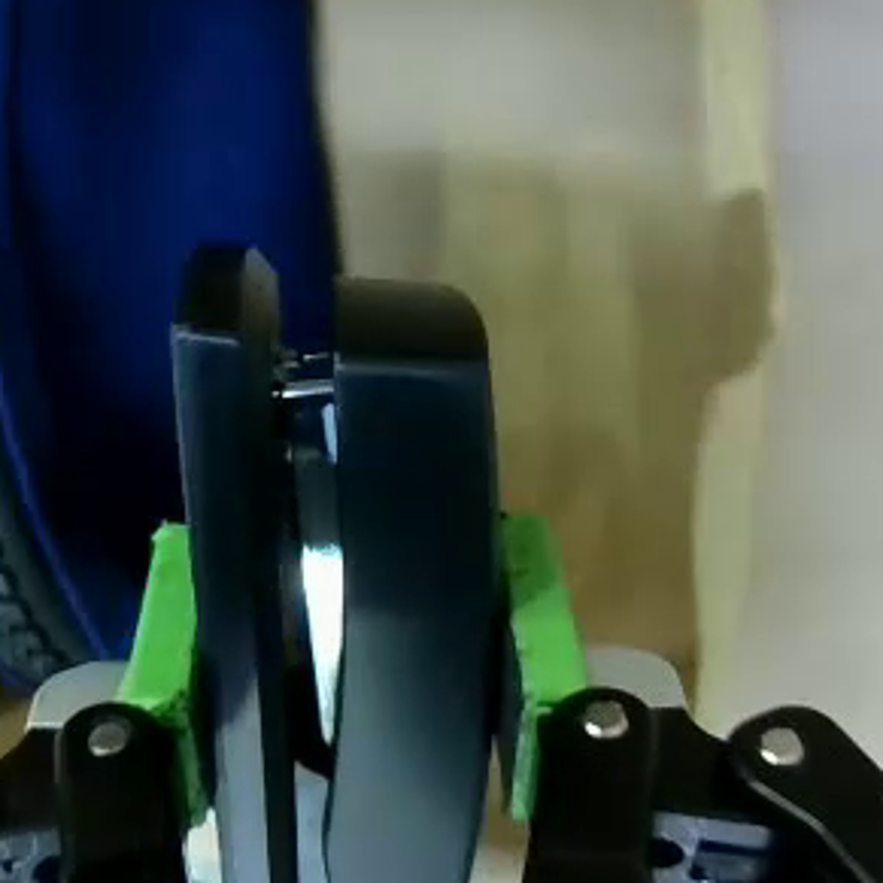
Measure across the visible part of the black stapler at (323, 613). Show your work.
Physical size ≈ 3.9 cm
Edge pixels: (198, 622), (504, 601)
Size in the image = √((504 − 198)² + (622 − 601)²) = 307 px
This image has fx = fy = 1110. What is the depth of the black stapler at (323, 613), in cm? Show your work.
Distance from the camera = focal length × physical size ÷ size in the image = 1110 × 3.9 ÷ 307 = 14.1 cm
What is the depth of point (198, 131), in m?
0.21
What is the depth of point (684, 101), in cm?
21.2
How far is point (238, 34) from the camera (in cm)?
21.2
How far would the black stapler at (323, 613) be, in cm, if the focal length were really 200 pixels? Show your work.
Distance from the camera = focal length × physical size ÷ size in the image = 200 × 3.9 ÷ 307 = 2.5 cm
